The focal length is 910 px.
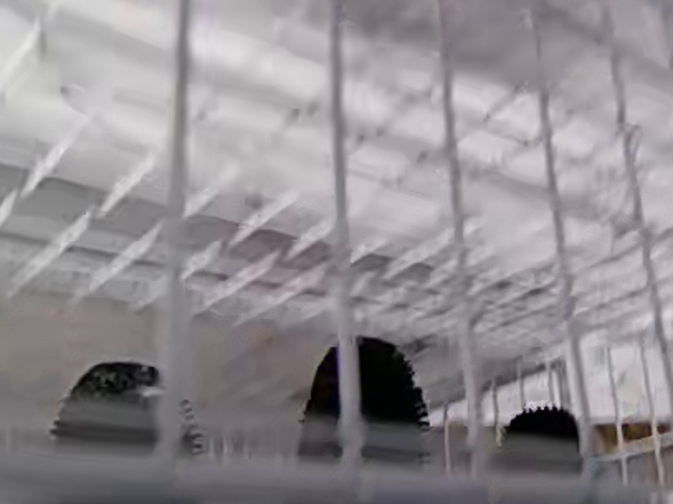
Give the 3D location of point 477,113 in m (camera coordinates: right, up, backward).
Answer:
(0.032, 0.032, -0.206)

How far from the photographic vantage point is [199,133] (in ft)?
0.710

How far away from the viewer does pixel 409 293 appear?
0.987 feet

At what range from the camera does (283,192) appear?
244 millimetres

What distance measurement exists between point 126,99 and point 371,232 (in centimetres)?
8.5

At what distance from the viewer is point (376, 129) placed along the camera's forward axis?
0.215 meters

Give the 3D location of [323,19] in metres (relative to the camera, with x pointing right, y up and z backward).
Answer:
(-0.001, 0.044, -0.177)

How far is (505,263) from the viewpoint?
286 mm

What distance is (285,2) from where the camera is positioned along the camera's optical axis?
17.2 centimetres

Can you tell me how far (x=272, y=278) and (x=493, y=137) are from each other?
101 mm

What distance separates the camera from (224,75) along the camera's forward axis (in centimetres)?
19.5

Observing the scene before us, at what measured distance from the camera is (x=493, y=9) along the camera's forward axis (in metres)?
0.172

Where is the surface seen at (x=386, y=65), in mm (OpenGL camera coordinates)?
(11, 38, -190)

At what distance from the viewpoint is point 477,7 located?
172 mm

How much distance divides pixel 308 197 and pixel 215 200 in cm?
2.3
